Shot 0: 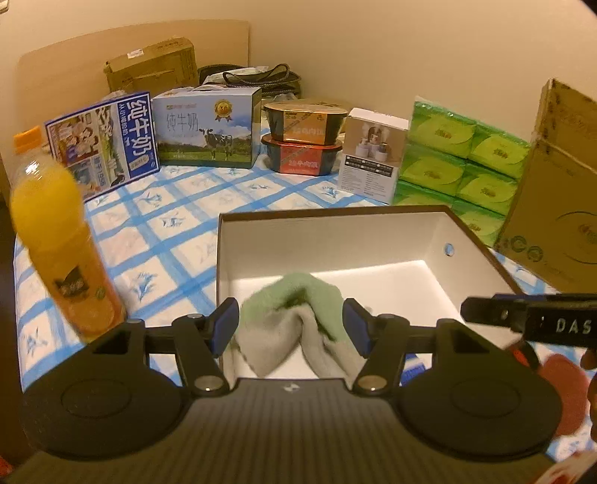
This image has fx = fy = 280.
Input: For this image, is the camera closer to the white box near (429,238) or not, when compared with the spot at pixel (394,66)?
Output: Yep
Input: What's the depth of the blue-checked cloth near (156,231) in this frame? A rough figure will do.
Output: The camera is 19 inches from the blue-checked cloth near (156,231).
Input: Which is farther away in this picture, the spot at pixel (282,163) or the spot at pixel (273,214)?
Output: The spot at pixel (282,163) is the more distant one.
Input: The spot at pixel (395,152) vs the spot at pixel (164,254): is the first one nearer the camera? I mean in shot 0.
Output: Nope
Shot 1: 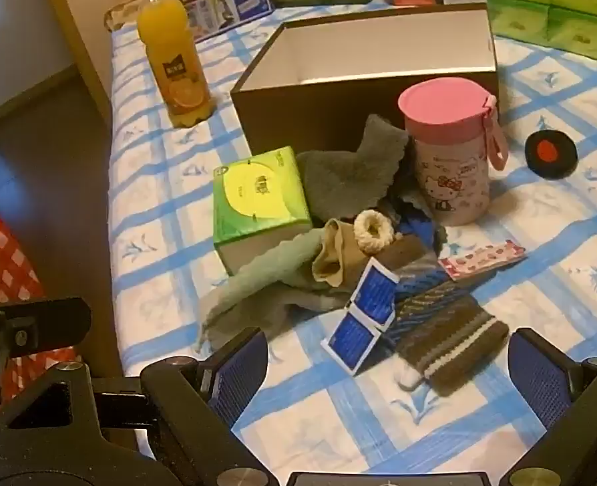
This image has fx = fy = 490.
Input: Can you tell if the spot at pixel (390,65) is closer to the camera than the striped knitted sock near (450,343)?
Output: Nope
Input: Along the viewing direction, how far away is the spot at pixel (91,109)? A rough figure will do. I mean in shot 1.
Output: Close to 95 inches.
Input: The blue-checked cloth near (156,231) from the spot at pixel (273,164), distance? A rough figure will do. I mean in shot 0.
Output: 14 inches or so.
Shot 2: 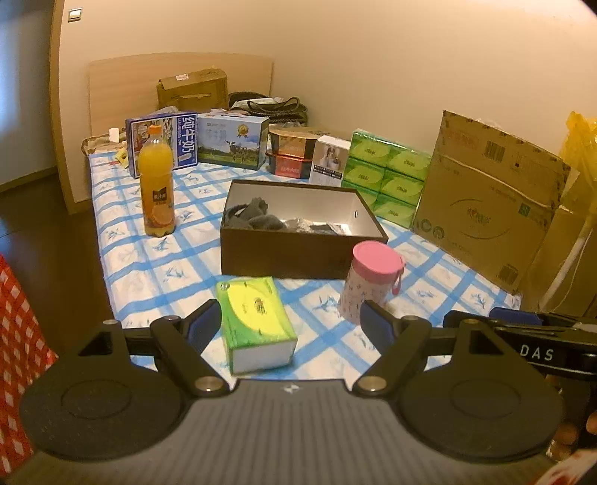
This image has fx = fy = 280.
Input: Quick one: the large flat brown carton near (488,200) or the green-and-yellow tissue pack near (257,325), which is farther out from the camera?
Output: The large flat brown carton sits farther back.
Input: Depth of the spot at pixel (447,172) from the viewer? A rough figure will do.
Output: Maybe 27 inches.
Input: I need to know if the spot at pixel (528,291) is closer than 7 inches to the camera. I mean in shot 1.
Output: Nope
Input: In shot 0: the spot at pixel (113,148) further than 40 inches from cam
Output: Nope
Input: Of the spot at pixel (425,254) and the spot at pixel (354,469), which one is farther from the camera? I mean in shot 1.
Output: The spot at pixel (425,254), I'd say.
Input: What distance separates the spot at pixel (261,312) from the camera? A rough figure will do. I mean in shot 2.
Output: Close to 16 inches.
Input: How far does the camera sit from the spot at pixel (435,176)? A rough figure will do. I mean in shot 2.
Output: Roughly 28 inches from the viewpoint.
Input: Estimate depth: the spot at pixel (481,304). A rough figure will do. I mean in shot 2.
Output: Somewhere near 22 inches.
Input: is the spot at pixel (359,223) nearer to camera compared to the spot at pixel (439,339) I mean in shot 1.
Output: Nope
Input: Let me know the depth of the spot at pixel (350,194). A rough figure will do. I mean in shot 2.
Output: It's 30 inches away.
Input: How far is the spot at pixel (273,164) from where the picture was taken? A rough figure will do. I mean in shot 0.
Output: It's roughly 28 inches from the lens.
